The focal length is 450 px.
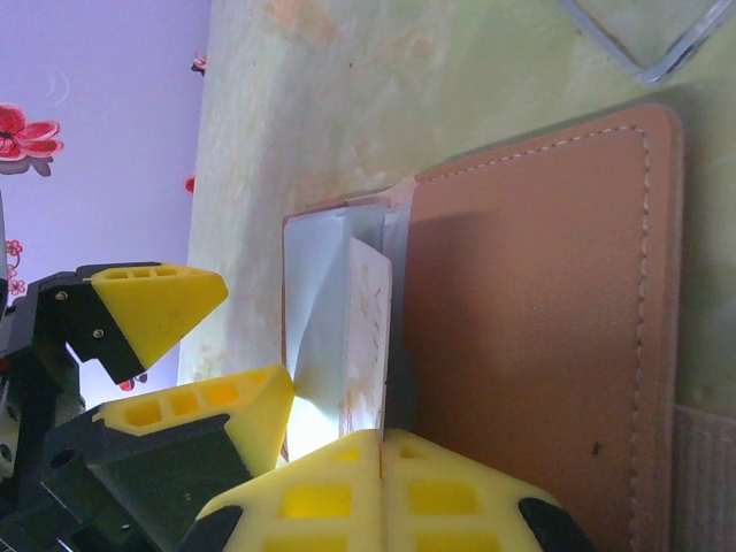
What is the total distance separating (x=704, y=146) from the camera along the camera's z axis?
0.200ft

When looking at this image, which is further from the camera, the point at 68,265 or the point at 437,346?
the point at 68,265

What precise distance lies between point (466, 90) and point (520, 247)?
0.157ft

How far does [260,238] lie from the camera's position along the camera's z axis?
10.50 inches

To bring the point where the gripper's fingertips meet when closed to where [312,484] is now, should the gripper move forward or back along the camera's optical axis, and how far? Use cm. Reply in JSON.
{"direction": "back", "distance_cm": 2.2}

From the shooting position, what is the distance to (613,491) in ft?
0.207

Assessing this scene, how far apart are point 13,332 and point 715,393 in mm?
220

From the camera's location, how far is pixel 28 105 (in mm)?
560

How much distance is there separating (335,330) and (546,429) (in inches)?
2.99

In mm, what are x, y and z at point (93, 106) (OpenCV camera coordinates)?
(-371, -228, 592)

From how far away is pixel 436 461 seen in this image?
0.248 feet

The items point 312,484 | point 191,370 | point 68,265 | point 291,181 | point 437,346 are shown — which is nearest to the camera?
point 312,484

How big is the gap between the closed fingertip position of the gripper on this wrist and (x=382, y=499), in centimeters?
2.9

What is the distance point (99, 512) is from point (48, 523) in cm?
2.7

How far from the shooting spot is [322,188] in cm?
18.5

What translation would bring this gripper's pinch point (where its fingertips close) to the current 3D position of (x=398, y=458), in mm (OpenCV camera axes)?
(3, -5, -15)

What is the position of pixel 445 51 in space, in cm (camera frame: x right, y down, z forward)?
(1.9, -5.9, 11.6)

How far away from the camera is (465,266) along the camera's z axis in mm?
94

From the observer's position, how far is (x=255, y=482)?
0.232 feet

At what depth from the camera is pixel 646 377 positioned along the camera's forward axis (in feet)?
0.199

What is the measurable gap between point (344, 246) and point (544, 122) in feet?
0.208

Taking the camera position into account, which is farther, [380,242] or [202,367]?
[202,367]

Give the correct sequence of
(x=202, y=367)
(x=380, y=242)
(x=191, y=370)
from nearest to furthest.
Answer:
(x=380, y=242), (x=202, y=367), (x=191, y=370)

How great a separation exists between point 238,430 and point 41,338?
0.340 feet

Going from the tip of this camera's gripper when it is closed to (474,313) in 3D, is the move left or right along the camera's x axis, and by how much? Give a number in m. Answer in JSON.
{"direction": "right", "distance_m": 0.019}

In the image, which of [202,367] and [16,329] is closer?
[16,329]

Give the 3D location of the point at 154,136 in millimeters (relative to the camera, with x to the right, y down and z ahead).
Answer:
(-307, -199, 630)
